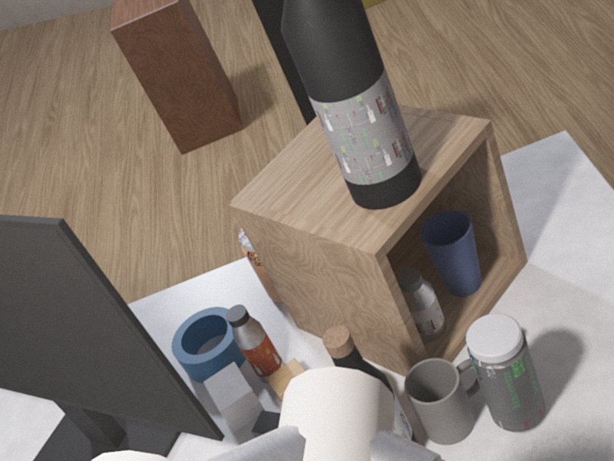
Estimate the cup at x=455, y=255's real width, not how big it looks in the image. (Unit: inches)
Answer: roughly 2.3 inches
Looking at the picture, what's the actual width of the bottle at x=254, y=342 in inches?
Answer: About 1.6 inches.
how long is the cup at x=455, y=255
(Unit: inches)
Answer: It's 4.7 inches long.
I'd like to know the distance between the bottle at x=254, y=342 and the cup at x=455, y=255. (Unit: inches)
Answer: Estimated: 11.5 inches.
